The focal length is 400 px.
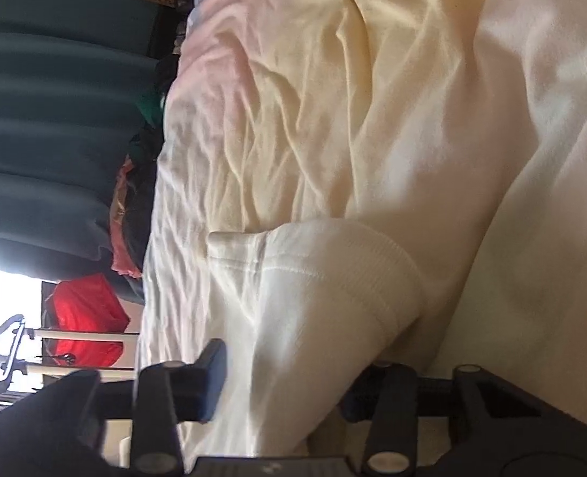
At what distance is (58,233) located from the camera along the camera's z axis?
1.298 metres

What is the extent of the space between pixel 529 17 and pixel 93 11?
5.370 feet

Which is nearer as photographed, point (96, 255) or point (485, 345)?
point (485, 345)

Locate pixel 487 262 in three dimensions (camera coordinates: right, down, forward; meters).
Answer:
(0.059, 0.007, 0.112)

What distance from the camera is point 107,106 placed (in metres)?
1.332

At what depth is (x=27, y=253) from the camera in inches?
49.58

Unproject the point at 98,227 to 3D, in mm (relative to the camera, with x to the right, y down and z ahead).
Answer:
(-711, -48, 1334)

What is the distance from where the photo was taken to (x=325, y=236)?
113 mm

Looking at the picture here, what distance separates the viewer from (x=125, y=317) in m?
1.305

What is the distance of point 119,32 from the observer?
1299 mm

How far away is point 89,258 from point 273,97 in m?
1.371

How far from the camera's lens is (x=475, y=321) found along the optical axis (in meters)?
0.113

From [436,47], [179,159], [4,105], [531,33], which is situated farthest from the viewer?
[4,105]

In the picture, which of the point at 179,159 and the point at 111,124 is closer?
the point at 179,159

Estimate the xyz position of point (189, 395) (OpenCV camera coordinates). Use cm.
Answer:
(-2.5, 3.9, 9.0)

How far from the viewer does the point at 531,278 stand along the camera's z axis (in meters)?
0.099

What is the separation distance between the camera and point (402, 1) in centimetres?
14.2

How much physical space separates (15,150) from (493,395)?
1.576 m

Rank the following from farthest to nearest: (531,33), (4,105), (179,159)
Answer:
1. (4,105)
2. (179,159)
3. (531,33)

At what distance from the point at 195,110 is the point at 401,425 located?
0.340 meters

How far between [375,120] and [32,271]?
5.019ft

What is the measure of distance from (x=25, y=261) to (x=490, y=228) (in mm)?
1571

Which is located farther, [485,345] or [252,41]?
[252,41]
